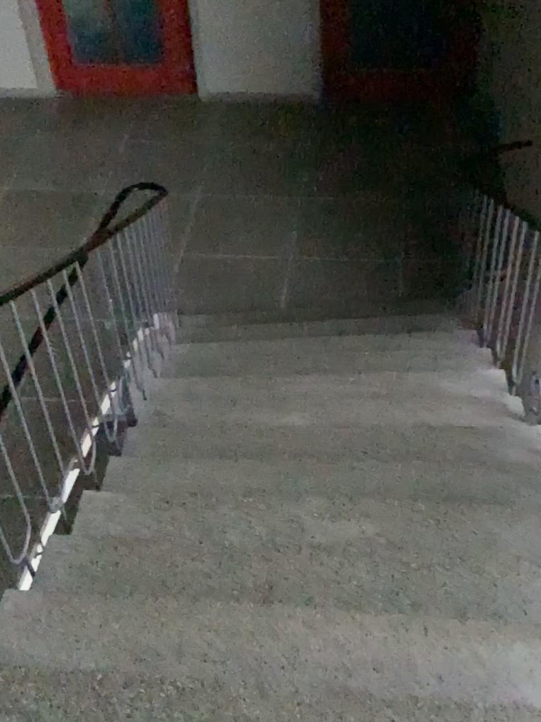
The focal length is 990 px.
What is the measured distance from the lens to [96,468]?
355 centimetres

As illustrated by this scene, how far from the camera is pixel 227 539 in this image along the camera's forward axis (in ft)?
10.00

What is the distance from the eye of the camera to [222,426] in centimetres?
397

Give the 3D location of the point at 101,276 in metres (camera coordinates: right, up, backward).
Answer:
(-0.64, 0.32, -3.76)

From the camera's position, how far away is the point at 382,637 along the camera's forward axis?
8.23ft

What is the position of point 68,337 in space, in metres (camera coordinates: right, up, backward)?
(-0.66, 0.08, -3.26)

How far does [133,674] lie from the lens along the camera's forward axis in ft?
7.67

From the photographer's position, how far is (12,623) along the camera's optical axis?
2.55m

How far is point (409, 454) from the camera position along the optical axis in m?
3.71

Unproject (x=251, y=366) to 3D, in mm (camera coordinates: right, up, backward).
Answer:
(-93, -23, -4684)

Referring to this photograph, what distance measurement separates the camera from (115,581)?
278 cm

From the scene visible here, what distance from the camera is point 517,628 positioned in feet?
8.37
